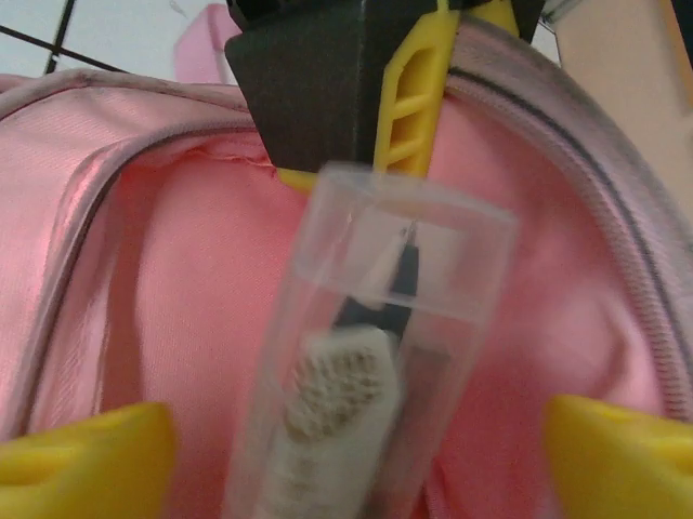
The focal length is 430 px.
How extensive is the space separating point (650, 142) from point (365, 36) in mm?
531

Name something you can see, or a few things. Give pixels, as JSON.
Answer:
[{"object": "clear plastic case", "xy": [369, 357]}]

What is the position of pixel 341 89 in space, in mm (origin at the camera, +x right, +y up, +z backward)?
(-1, 34, -84)

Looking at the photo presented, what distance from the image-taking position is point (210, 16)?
0.279 metres

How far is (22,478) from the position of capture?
0.070 metres

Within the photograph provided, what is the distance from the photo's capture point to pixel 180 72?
0.840 ft

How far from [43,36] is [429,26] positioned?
9.20 inches

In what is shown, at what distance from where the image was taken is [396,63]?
81mm

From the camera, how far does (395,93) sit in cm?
8.5

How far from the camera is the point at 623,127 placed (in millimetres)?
502

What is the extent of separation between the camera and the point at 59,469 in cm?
6.6

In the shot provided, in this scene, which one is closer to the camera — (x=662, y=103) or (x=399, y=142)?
(x=399, y=142)

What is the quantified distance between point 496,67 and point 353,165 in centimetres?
3.6

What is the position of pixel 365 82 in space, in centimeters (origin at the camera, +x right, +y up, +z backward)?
(0.4, 3.4, -8.0)

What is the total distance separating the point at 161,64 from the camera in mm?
251

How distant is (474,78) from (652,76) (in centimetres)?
54.1

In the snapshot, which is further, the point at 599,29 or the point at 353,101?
the point at 599,29

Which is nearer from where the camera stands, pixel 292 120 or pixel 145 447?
pixel 145 447
